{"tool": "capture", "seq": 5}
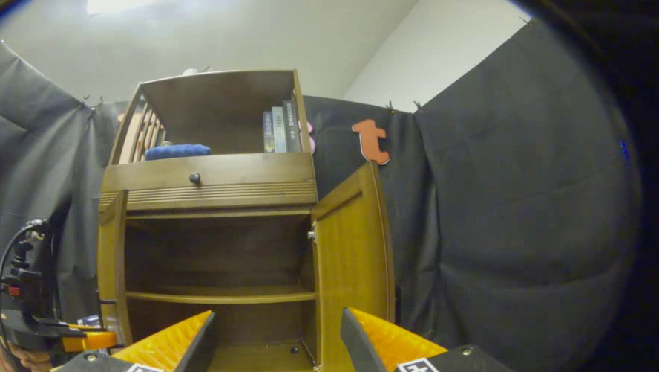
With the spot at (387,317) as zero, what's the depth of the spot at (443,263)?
Depth difference is 787 mm.
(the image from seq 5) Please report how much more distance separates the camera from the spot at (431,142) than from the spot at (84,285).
About 822 mm.
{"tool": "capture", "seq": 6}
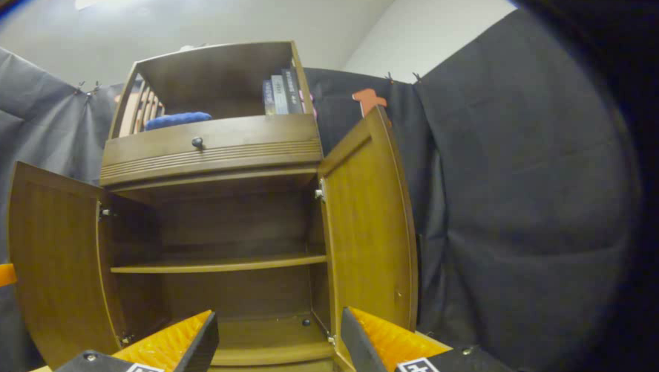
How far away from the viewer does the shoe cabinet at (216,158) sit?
Depth: 471 mm.
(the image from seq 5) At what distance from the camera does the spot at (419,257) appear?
Approximately 1004 mm.
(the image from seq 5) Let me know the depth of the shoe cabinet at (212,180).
491 mm from the camera.
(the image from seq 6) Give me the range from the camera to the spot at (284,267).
The depth is 787 mm.
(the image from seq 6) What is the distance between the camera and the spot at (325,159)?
The depth is 483 mm.
